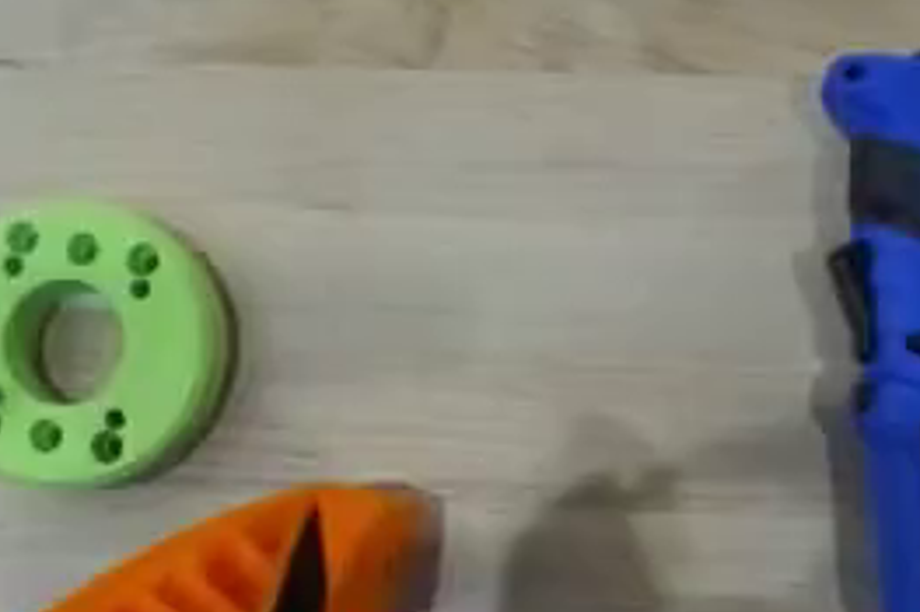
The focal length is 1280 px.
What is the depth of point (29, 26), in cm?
41.3
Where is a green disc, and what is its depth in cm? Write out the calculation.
Position in the image: (75, 250)
Opposite edges: (82, 204), (82, 484)
Span in the image = 484 - 204 = 280 px
True span: about 8.5 cm
Depth = focal length * true span / span in the image = 1280 * 8.5 / 280 = 38.9 cm
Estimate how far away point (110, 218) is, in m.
0.386
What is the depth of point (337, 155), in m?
0.405
